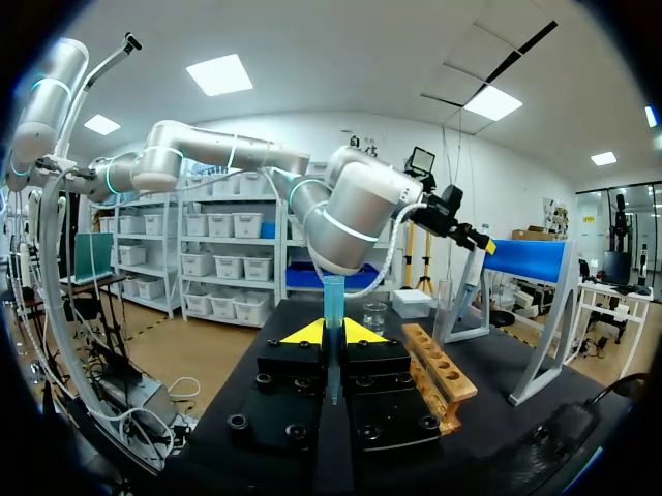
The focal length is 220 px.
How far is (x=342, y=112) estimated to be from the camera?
248.2 centimetres

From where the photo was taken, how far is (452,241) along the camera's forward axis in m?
2.56

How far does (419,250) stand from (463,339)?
85.29 inches

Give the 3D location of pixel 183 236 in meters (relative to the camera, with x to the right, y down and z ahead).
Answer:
(-1.628, -0.065, 1.932)

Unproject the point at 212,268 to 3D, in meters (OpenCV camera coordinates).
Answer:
(-1.417, 0.299, 2.224)

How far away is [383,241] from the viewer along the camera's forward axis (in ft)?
6.73

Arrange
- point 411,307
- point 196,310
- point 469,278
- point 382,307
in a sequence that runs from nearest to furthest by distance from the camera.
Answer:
point 469,278
point 382,307
point 411,307
point 196,310

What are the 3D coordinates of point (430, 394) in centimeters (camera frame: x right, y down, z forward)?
(15.3, 24.4, 26.3)

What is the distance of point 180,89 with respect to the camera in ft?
5.12

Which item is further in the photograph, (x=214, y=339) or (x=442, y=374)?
(x=214, y=339)

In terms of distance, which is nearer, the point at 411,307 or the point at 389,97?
the point at 411,307

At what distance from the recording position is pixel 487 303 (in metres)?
0.47

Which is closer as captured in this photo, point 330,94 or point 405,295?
point 405,295

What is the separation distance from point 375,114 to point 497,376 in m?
2.97

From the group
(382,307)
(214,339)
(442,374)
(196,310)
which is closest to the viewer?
(442,374)

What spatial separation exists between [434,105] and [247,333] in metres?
3.34

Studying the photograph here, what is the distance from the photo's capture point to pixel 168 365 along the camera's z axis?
1.10 metres

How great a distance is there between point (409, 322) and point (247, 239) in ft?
5.62

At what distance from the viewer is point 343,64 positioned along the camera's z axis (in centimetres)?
157.6

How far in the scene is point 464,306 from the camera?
0.42 metres

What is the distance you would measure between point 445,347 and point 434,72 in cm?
230.7

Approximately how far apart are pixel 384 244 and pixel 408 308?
1.39 m

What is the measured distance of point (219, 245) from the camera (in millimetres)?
2434
